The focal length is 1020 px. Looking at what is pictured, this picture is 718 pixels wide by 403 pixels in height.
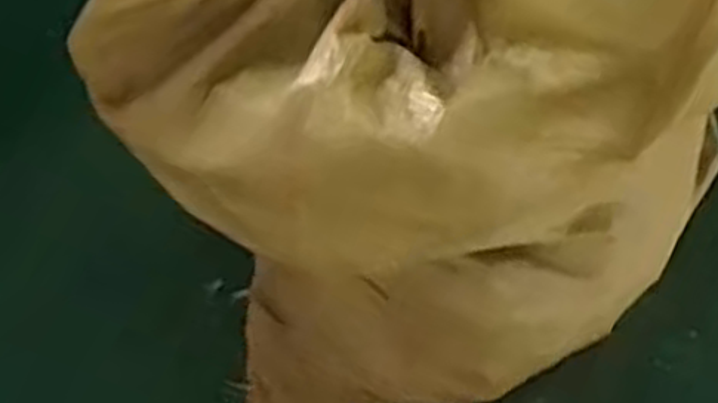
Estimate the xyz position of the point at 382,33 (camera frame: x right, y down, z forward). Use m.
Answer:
(0.024, -0.167, 1.010)

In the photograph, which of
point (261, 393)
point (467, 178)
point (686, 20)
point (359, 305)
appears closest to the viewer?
point (686, 20)

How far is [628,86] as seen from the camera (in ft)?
3.104

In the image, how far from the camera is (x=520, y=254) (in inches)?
45.16

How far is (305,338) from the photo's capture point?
141.4 cm

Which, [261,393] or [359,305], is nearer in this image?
[359,305]

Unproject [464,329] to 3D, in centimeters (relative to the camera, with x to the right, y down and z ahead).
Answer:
(12.6, 15.2, 120.7)

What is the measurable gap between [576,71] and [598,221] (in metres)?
0.225

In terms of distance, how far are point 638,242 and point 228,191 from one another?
501 millimetres

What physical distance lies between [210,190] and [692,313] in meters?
0.800

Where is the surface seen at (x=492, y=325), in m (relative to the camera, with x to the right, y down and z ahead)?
(0.159, 0.147, 1.205)

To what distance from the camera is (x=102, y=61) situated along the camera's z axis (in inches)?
42.24

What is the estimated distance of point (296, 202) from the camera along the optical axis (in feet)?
3.371

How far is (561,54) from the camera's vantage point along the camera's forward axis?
0.985 metres

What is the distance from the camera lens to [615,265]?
120.0 cm

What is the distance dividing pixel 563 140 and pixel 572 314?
34.1 centimetres

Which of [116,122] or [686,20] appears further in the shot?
[116,122]

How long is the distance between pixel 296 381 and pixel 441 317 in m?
0.329

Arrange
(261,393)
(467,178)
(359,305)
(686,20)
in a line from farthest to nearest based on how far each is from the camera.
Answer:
(261,393) → (359,305) → (467,178) → (686,20)

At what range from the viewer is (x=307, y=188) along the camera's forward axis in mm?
1010

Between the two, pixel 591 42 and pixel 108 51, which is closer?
pixel 591 42

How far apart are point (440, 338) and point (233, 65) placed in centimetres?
41.7

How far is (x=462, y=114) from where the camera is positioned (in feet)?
3.154
